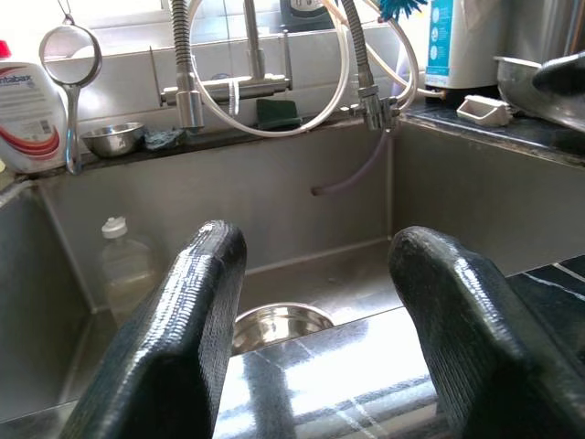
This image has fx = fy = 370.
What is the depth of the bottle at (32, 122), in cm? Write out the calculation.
Actual size ≈ 13.5 cm
Edges: (32, 63), (32, 172)
Size in the image = 172 - 63 = 109 px
Depth = focal length × actual size / size in the image = 370 × 13.5 / 109 = 45.8 cm
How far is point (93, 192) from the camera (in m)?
0.509
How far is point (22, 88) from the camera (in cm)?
44.6
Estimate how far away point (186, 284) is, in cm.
6.5
